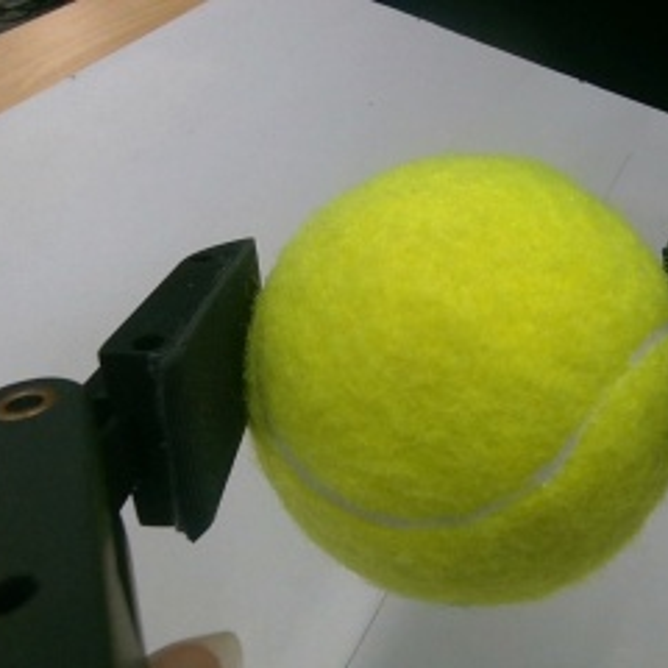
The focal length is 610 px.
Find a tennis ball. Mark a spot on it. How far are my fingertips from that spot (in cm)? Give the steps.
Where the fingertips would meet: at (446, 307), depth ≈ 10.8 cm
Tennis ball: at (471, 357), depth ≈ 7.8 cm
Ahead = object depth - fingertip depth = 7.8 - 10.8 = -3.0 cm
Right of the fingertips ≈ 0.2 cm
Down from the fingertips ≈ 0.8 cm
Total distance = √(ahead² + right² + down²) = √((-3.0)² + 0.2² + 0.8²) = 3.1 cm
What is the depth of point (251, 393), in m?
0.097
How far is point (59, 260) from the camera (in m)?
0.262
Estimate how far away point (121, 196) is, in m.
0.290
